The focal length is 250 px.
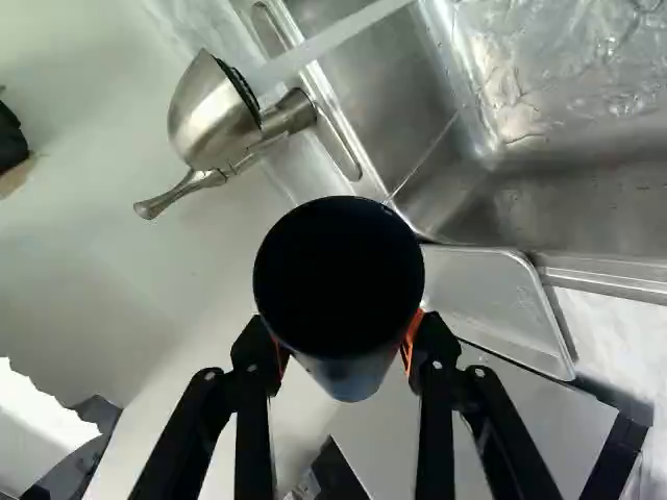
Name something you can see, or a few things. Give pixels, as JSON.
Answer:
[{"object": "dark cup", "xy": [340, 281]}]

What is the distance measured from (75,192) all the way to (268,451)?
0.46m

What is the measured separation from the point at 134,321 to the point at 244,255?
0.631 feet

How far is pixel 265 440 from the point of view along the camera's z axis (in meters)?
0.09

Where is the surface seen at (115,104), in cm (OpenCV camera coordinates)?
(-33.1, -22.5, 35.0)

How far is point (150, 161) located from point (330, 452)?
58.3 centimetres

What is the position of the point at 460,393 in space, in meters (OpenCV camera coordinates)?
(0.054, 0.062, 0.116)

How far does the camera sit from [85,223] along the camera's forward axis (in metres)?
0.35

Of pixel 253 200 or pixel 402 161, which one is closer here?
pixel 402 161

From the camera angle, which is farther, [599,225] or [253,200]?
[253,200]

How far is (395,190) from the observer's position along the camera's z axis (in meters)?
0.40

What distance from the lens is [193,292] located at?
0.42 m

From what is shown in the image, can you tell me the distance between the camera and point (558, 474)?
0.871ft

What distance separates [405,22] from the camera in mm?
350

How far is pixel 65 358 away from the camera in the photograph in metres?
0.35

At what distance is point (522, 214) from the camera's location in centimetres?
30.6

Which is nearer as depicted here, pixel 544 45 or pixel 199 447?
pixel 199 447

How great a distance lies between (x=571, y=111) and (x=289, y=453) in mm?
778
